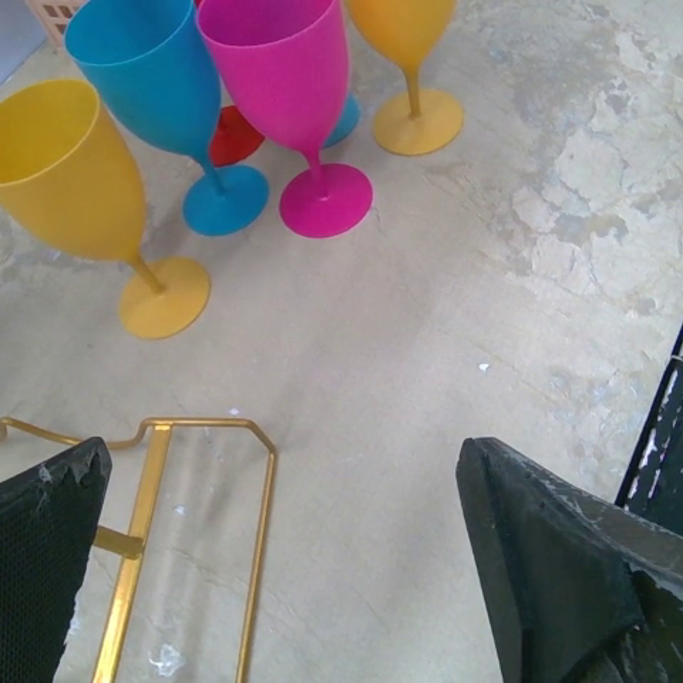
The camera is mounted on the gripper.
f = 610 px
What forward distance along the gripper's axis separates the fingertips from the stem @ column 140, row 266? about 0.249 metres
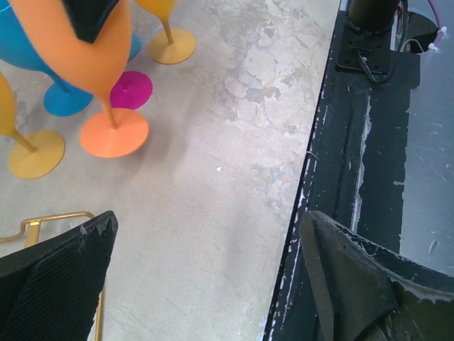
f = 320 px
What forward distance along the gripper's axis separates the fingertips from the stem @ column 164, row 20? about 0.367 metres
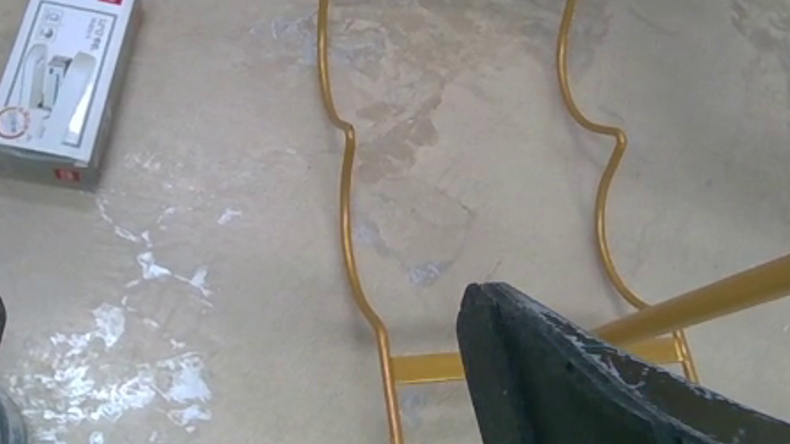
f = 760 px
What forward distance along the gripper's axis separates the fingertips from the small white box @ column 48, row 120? about 0.188 metres
